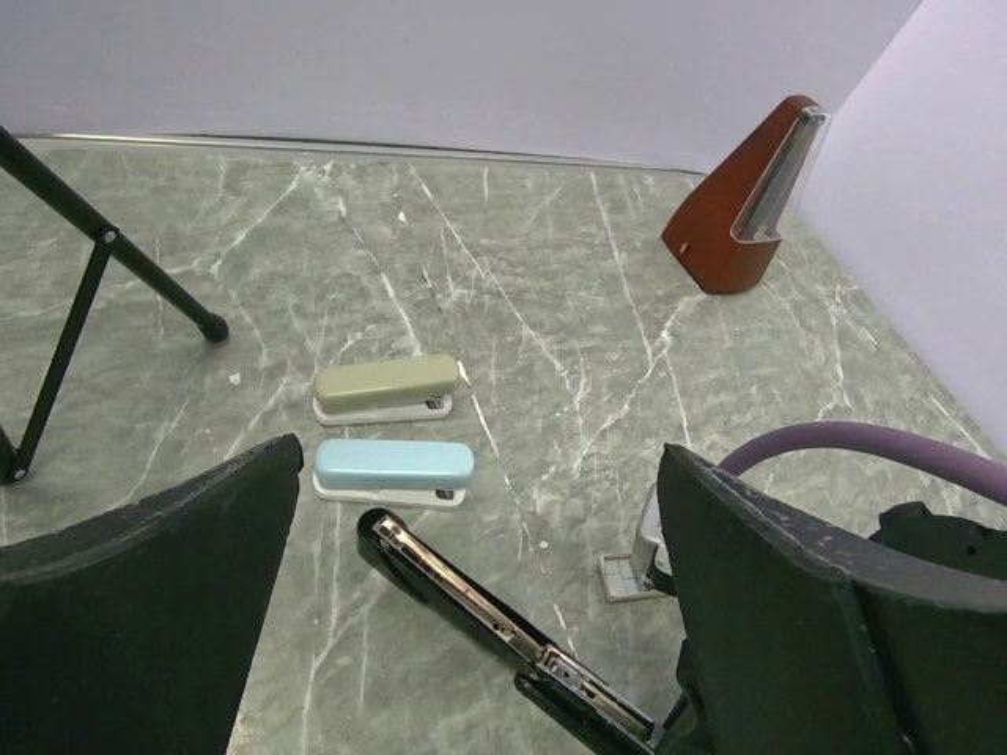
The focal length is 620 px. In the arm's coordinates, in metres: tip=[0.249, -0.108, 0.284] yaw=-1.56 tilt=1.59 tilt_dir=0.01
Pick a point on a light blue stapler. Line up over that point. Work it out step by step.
Light blue stapler: pixel (400, 472)
Where the gripper would land: (345, 707)
Offset right in the picture ≈ 0.008 m
Offset up in the picture ≈ 0.131 m
Picture right, in the arm's axes = (cos(yaw), sin(yaw)) = (cos(-1.56), sin(-1.56)) = (0.011, -1.000)
Picture up, in the arm's axes = (-sin(yaw), cos(yaw)) = (1.000, 0.011)
Move = offset right × picture right + offset up × picture up = 0.008 × (0.011, -1.000) + 0.131 × (1.000, 0.011) = (0.131, -0.007) m
Target = tip + move = (0.249, -0.108) + (0.131, -0.007) = (0.380, -0.115) m
Length of the move = √(0.131² + (-0.007)²) = 0.131 m
Lined up to begin with (within 0.02 m)? 0.131 ≥ 0.02, so no
